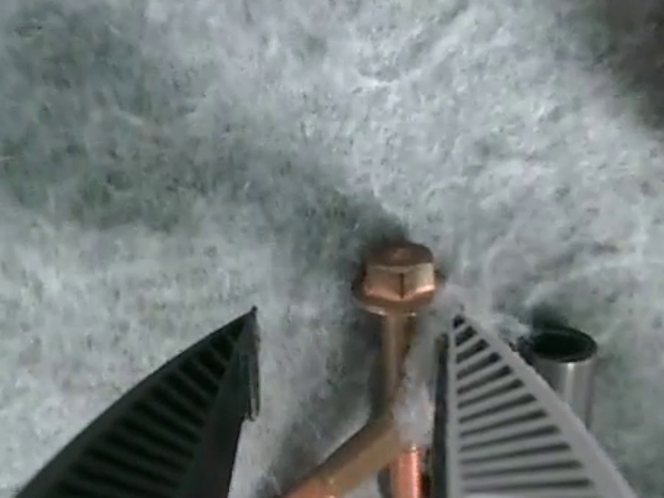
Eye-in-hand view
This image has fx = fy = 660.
**The sleeve at (558,358) is how far from the camera?**
approximately 0.142 m

**How far is it from the surface at (139,8) over to the sleeve at (558,358)?**
approximately 0.112 m

**In the actual world, the surface at (275,275) is how far from the surface at (15,34)?**
approximately 0.073 m

**How far from the camera would you say the surface at (139,8) is?**
approximately 0.129 m

**If you measured straight from the surface at (486,270) to the surface at (381,97) with a ruler, what would you get?**
approximately 0.045 m

**Find the distance between the surface at (270,279) and the camera.**
approximately 0.149 m

